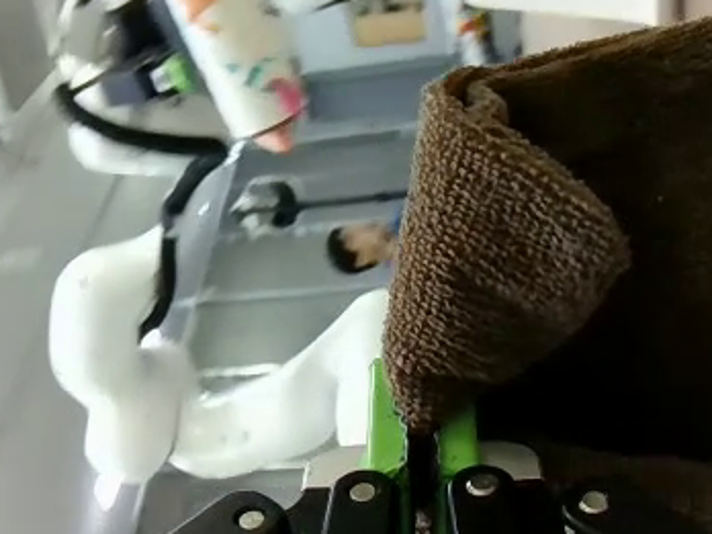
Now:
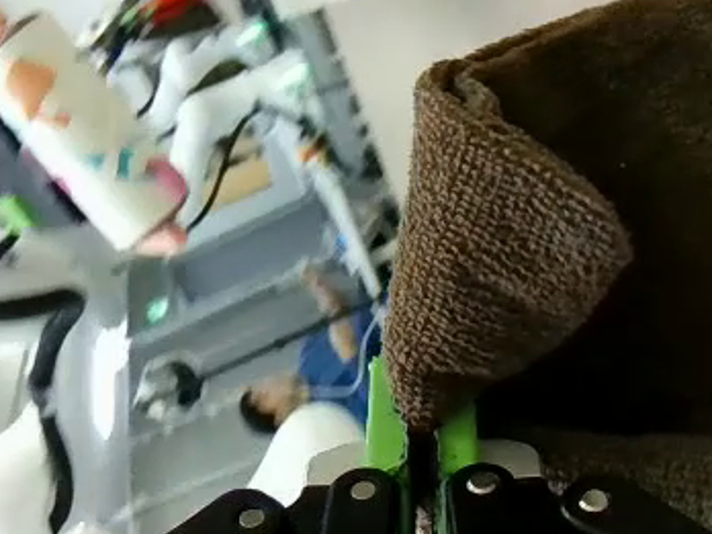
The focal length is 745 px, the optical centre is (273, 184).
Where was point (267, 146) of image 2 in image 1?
[429, 2]
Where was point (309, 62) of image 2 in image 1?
out of view
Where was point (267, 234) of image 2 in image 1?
[404, 79]
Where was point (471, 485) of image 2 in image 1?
on the gripper
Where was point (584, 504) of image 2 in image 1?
on the gripper
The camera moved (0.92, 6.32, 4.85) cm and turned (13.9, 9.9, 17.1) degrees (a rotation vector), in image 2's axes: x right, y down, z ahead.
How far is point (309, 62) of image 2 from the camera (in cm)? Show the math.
In image 1: out of view, so can't triangulate
Estimated depth ≈ 206.6 cm
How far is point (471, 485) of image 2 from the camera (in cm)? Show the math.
In image 1: it moves with the camera, so can't triangulate
Estimated depth ≈ 9.7 cm
